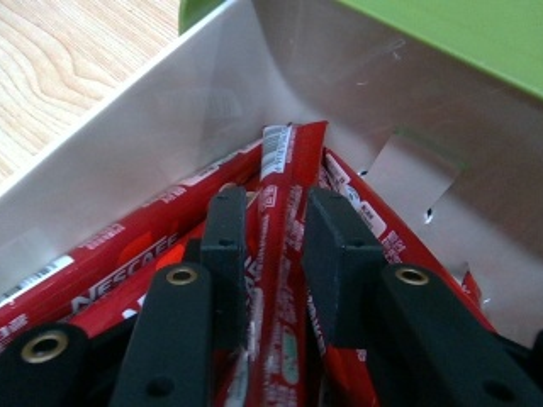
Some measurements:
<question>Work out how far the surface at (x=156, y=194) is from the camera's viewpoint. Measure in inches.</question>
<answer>4.7 in.</answer>
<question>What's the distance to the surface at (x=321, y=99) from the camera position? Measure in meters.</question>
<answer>0.144 m.</answer>
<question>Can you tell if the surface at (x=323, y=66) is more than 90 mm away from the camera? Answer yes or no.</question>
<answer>Yes.</answer>
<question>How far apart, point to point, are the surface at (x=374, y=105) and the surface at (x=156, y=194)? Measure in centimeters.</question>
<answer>8.0 cm.</answer>
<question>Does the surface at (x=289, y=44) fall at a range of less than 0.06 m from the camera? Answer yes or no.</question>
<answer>No.</answer>
